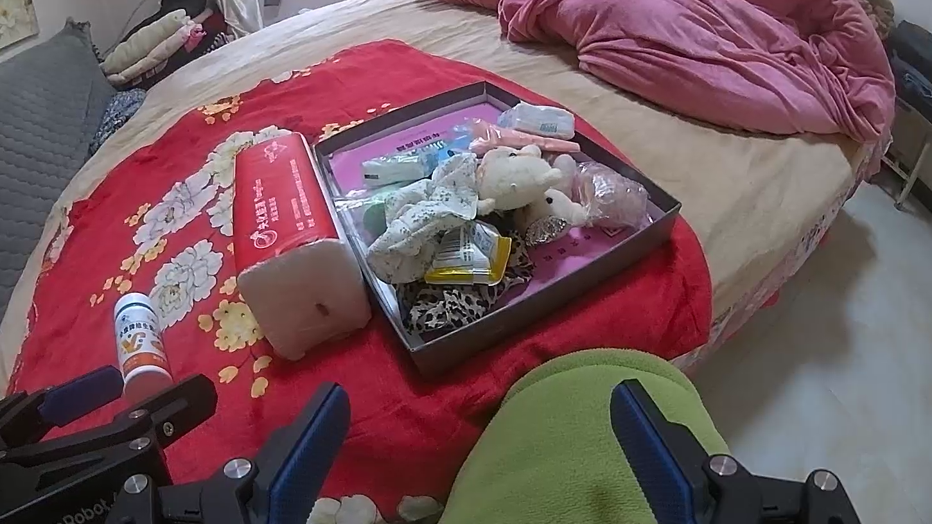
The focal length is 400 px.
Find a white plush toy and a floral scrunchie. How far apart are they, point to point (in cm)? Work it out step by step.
White plush toy: at (519, 176), depth ≈ 24.2 cm
Floral scrunchie: at (422, 221), depth ≈ 22.9 cm
Gap across the image ≈ 6.6 cm
Depth gap = 24.2 - 22.9 = 1.3 cm
Straight-line distance = √(gap across the image² + depth gap²) = √(6.6² + 1.3²) = 6.7 cm
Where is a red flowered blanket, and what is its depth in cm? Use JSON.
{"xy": [422, 408], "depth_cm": 22.4}
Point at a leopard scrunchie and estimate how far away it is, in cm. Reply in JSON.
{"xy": [448, 309], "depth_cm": 23.8}
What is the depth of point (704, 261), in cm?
29.3
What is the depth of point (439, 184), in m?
0.267
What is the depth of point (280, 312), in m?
0.227
